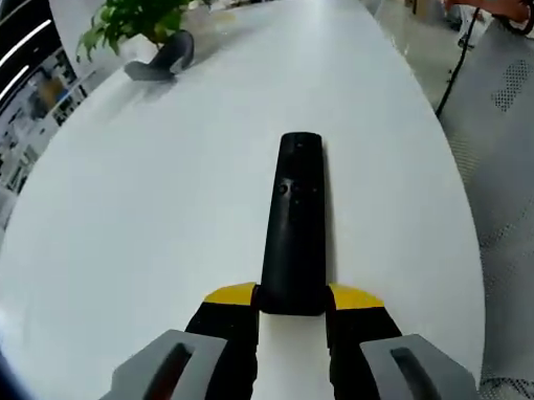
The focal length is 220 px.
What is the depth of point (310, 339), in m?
0.11
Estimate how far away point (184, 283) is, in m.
0.14
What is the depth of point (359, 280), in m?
0.13
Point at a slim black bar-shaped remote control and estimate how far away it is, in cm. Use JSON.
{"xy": [291, 289], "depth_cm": 10.3}
